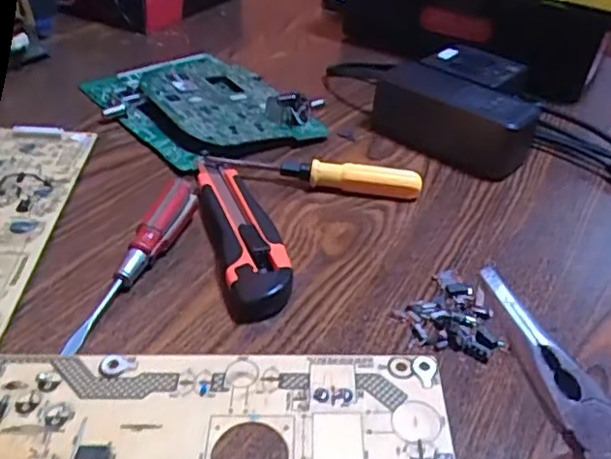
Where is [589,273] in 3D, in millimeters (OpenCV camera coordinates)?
(185, 29, 405)

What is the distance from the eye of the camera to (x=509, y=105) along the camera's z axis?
1.611 feet

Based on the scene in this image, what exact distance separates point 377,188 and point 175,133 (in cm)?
16.5

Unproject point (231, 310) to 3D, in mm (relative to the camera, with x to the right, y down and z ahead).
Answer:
(-42, 46, 353)

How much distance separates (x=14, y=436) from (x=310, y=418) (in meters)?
0.095

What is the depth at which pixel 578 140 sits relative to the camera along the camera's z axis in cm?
53.0

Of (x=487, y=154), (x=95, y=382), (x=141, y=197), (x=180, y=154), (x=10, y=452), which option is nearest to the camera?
(x=10, y=452)

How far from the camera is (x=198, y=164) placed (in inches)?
18.26

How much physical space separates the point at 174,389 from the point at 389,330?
16.9cm

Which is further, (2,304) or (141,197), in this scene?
(141,197)

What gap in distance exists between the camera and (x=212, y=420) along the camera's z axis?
0.668ft

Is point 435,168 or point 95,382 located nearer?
point 95,382

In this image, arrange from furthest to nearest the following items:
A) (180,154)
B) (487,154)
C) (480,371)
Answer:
(487,154), (180,154), (480,371)

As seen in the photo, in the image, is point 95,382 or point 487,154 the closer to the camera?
point 95,382

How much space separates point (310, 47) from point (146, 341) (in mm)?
485

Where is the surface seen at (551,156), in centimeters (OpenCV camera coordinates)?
(20.9, -6.2, 52.7)

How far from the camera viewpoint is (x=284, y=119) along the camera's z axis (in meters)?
0.523

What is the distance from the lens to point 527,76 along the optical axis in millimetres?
575

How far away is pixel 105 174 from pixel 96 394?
275 mm

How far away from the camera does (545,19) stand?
590 millimetres

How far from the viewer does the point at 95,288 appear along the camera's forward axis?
0.362 metres

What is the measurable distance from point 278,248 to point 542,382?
20.5cm

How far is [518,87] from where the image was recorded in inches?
21.81
